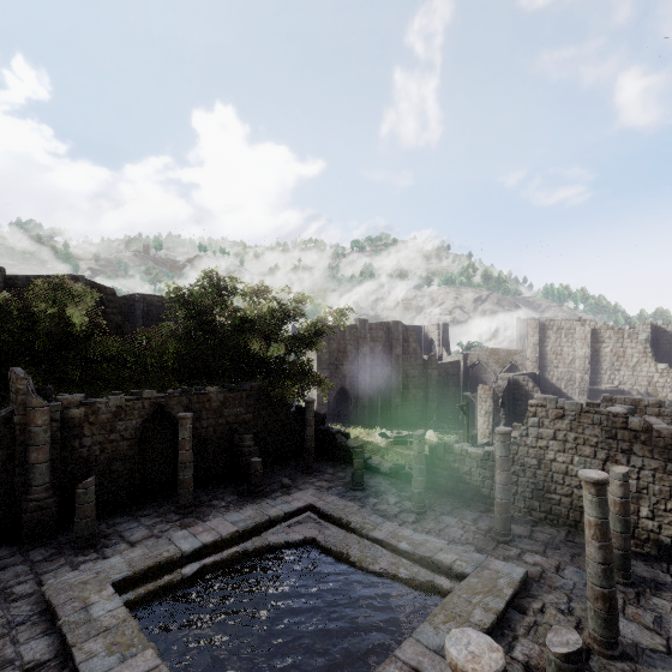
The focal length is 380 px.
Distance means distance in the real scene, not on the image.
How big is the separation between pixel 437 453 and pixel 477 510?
9.80 feet

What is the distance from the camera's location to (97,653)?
847cm

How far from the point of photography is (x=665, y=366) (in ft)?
121

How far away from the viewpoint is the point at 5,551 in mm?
13083

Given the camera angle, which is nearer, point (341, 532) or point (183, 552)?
point (183, 552)

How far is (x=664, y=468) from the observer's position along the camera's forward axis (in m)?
12.7

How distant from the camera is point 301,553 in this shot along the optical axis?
13.5m

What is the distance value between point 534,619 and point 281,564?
7.48 meters

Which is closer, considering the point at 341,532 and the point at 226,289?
the point at 341,532

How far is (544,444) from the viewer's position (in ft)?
50.1

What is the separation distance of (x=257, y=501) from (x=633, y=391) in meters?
39.9

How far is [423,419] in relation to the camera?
4751cm

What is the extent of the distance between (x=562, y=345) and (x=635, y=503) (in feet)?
110

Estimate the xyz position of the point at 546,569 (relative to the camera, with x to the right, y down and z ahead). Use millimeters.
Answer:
(6588, 7302, 11959)

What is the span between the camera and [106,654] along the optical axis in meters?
8.41

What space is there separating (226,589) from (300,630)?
9.15ft

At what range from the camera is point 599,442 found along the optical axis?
14.0 meters

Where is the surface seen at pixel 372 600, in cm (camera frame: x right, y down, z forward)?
(106, 756, 1103)

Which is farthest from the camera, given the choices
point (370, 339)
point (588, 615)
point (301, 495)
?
point (370, 339)

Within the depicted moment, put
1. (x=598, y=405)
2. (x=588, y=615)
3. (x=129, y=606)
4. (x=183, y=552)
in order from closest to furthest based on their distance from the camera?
(x=588, y=615) → (x=129, y=606) → (x=183, y=552) → (x=598, y=405)

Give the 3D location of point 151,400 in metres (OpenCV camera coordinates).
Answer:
(-8.23, 2.90, 17.43)

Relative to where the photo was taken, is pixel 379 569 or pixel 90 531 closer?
pixel 379 569

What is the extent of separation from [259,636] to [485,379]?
143ft
